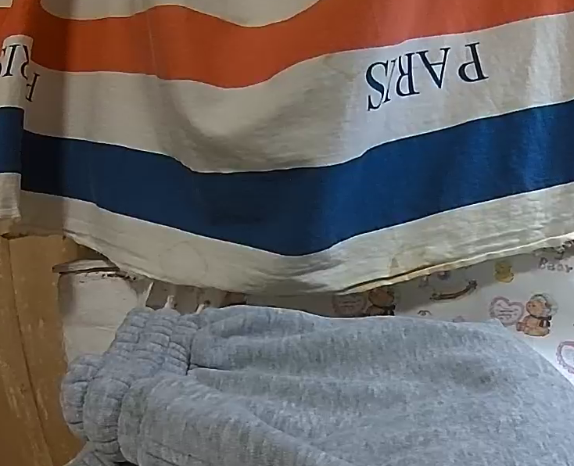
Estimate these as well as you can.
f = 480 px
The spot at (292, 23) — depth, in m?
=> Roughly 0.334 m.
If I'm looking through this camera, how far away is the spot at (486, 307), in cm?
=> Maybe 35.5 cm.
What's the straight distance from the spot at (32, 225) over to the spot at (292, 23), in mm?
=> About 352 mm, straight-line.
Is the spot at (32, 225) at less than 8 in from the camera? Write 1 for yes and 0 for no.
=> 0
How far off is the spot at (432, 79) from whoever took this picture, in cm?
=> The depth is 32.6 cm.
